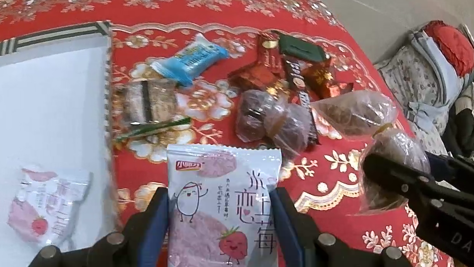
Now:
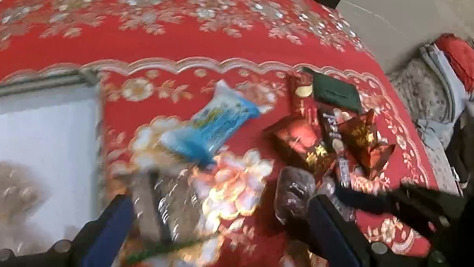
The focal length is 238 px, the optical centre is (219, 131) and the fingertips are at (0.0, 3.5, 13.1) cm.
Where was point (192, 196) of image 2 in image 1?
[170, 95]
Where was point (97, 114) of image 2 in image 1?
[107, 54]
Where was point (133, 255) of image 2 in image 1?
[123, 136]
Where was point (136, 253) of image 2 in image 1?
[126, 134]
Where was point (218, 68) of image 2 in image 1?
[200, 29]
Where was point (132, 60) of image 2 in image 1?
[133, 24]
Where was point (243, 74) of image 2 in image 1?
[219, 33]
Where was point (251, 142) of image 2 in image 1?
[221, 76]
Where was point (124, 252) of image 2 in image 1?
[117, 135]
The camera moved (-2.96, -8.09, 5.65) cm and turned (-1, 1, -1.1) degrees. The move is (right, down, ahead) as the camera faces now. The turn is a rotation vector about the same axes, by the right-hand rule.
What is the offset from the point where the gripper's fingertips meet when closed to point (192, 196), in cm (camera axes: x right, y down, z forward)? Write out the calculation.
In image 1: (170, 95)
Lens distortion: small
With the camera's turn undone = (170, 95) rotated by (1, -1, 1.1) degrees = (166, 90)
Parallax in y = 90 − 196 = -106 px
Pixels from centre = 90 − 131 = -41 px
Depth = (focal length × move down − pixels from centre × move ahead) ÷ parallax = (238 × (-8.09) − (-41) × 5.65) ÷ (-106) = (-1925.42 − (-231.65)) ÷ (-106) = -1693.77 ÷ (-106) = 16.0 cm
Right of the camera ≈ -1.9 cm
Down from the camera ≈ 4.5 cm
From the fingertips = (right, down, depth) − fingertips = (-1.9, 4.5, 16.0) − (0.0, 3.5, 13.1) = (-1.9, 1.0, 2.9) cm
If I closed now, would that point be between the fingertips? no
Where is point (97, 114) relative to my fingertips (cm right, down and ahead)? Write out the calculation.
In image 1: (107, 54)
Lens distortion: too large to triangulate
Estimated depth ≈ 18.1 cm
Right of the camera ≈ -10.3 cm
Down from the camera ≈ -1.4 cm
From the fingertips = (right, down, depth) − fingertips = (-10.3, -1.4, 18.1) − (0.0, 3.5, 13.1) = (-10.3, -4.9, 5.0) cm
If I closed now, would that point be between the fingertips? no
